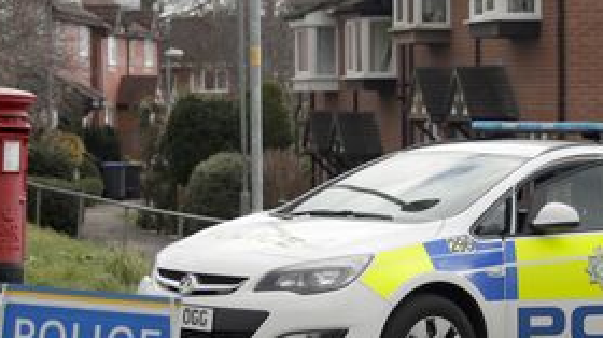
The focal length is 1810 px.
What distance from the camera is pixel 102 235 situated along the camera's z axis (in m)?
31.6

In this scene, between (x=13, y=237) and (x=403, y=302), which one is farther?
(x=13, y=237)

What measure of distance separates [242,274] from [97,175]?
45.8m

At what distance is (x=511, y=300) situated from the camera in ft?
32.8

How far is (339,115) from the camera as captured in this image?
4050cm

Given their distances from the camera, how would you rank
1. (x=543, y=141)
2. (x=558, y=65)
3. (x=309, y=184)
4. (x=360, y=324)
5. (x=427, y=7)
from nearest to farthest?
(x=360, y=324)
(x=543, y=141)
(x=558, y=65)
(x=427, y=7)
(x=309, y=184)

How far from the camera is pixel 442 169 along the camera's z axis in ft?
35.4

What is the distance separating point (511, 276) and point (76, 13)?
183 feet

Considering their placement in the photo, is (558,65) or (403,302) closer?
(403,302)

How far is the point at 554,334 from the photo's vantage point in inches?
401

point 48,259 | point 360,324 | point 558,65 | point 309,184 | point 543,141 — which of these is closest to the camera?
point 360,324

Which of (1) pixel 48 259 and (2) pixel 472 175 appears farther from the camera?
(1) pixel 48 259

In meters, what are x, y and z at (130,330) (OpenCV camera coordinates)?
(-0.75, 0.71, 7.91)

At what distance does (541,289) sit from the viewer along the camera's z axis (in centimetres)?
1013

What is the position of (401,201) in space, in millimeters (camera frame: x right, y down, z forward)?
(576, 186, 10421)

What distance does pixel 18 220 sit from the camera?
1345cm

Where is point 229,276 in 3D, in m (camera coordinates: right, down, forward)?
(-0.38, 0.57, 9.54)

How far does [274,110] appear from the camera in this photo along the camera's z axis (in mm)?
46233

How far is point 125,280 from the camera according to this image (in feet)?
61.1

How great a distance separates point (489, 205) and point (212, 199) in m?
30.0

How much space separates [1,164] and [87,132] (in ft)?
164

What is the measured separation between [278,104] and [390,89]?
749cm

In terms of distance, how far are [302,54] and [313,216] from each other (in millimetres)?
35471
